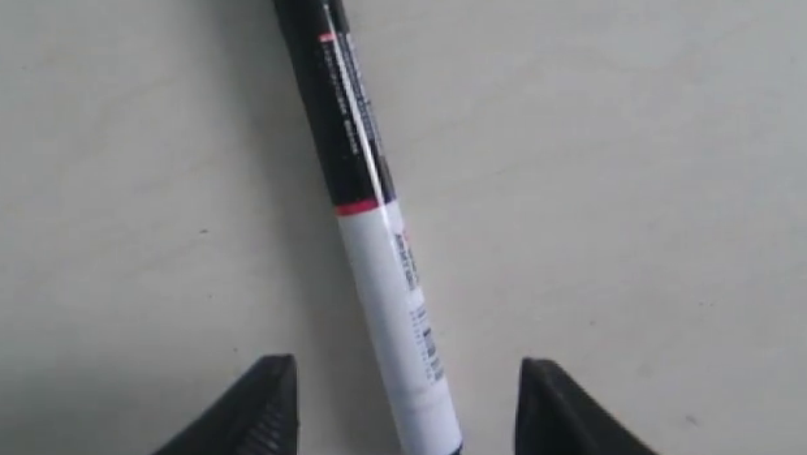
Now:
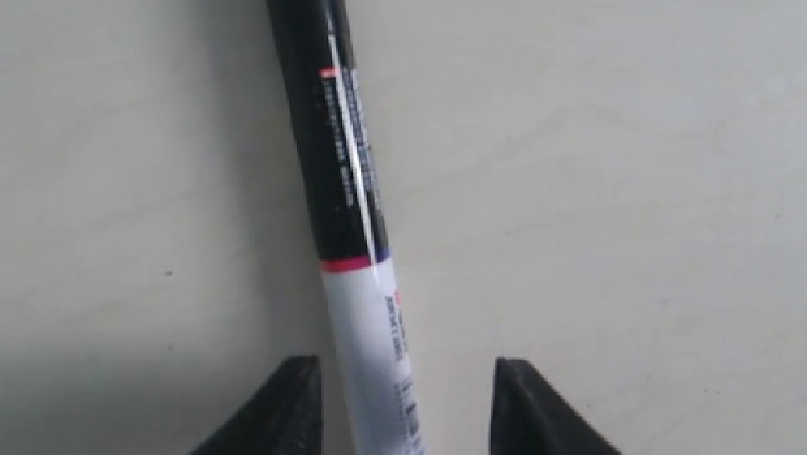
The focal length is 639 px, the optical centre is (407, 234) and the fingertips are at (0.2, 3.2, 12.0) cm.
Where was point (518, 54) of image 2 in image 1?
[502, 5]
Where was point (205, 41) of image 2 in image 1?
[214, 19]
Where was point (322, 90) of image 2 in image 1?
[321, 53]
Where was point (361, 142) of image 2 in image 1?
[360, 97]
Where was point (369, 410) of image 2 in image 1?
[388, 335]
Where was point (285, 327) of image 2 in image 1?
[309, 268]
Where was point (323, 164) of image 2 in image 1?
[328, 119]
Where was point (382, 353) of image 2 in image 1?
[396, 285]
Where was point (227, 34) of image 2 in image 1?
[233, 11]
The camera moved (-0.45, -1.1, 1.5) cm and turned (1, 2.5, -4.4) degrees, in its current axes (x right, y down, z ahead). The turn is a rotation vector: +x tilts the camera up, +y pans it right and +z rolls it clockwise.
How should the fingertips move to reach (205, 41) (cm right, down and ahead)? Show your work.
Same point in image 1: (214, 19)
Lens distortion: small
Without the rotation = (214, 19) rotated by (-1, -2.5, 4.4) degrees = (201, 13)
Disparity in y = 13 - 41 = -28 px
Pixels from centre = 13 - 234 = -221 px
Depth = (focal length * move down - pixels from centre * move ahead) / disparity = (639 * (-1.1) - (-221) * 1.5) / (-28) = (-702.9 - (-331.5)) / (-28) = -371.4 / (-28) = 13.3 cm
Right of the camera = (x - centre x) * depth / focal length = (205 - 407) * 13.3 / 639 = -4.2 cm
Down from the camera = (y - centre y) * depth / focal length = (41 - 234) * 13.3 / 639 = -4.0 cm
Offset = (right, down, depth) - fingertips = (-4.2, -4.0, 13.3) - (0.2, 3.2, 12.0) = (-4.4, -7.2, 1.3) cm
Between the fingers? no
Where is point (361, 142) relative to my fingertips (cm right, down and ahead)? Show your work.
Same point in image 1: (360, 97)
Lens distortion: small
Without the rotation = (360, 97) rotated by (-1, -2.5, 4.4) degrees = (342, 104)
Disparity in y = 104 - 142 = -38 px
Pixels from centre = 104 - 234 = -130 px
Depth = (focal length * move down - pixels from centre * move ahead) / disparity = (639 * (-1.1) - (-130) * 1.5) / (-38) = (-702.9 - (-195)) / (-38) = -507.9 / (-38) = 13.4 cm
Right of the camera = (x - centre x) * depth / focal length = (361 - 407) * 13.4 / 639 = -1.0 cm
Down from the camera = (y - centre y) * depth / focal length = (142 - 234) * 13.4 / 639 = -1.9 cm
Offset = (right, down, depth) - fingertips = (-1.0, -1.9, 13.4) - (0.2, 3.2, 12.0) = (-1.2, -5.1, 1.4) cm
Between the fingers? no
